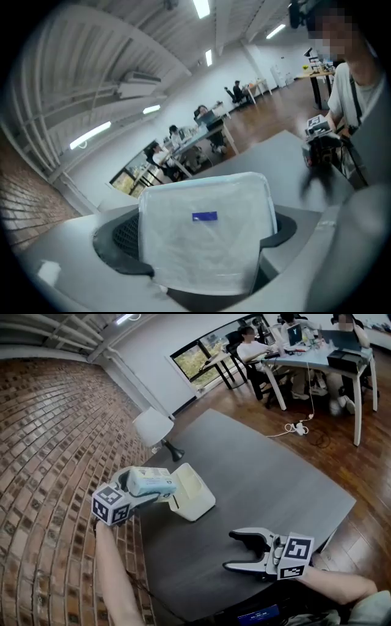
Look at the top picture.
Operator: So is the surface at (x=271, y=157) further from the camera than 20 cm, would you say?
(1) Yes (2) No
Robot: (1)
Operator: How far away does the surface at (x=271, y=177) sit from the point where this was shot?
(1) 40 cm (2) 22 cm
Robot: (1)
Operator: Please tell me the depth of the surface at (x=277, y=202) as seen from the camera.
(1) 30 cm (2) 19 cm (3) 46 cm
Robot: (1)
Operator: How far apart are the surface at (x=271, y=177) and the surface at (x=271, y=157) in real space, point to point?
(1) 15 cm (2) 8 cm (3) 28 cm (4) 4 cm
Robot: (1)
